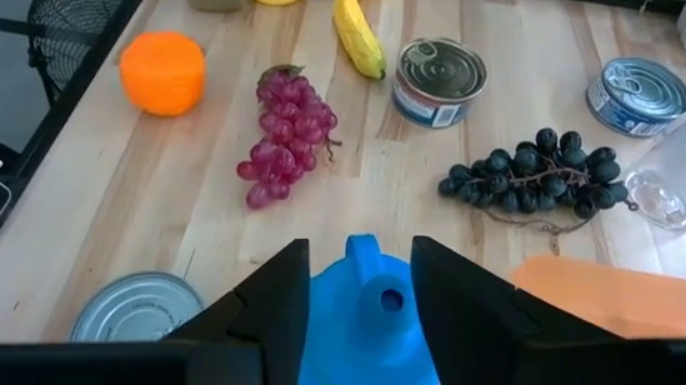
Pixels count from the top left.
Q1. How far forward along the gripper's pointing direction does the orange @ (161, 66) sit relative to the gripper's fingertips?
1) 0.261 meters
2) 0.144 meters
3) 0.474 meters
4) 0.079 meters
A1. 1) 0.261 meters

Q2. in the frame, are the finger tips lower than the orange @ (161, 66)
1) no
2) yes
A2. 2) yes

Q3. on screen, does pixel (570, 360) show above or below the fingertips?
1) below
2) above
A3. 1) below

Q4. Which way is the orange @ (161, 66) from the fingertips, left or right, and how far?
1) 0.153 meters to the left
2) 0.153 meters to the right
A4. 1) 0.153 meters to the left

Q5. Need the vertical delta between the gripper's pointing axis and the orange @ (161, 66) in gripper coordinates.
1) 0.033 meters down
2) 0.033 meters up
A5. 2) 0.033 meters up

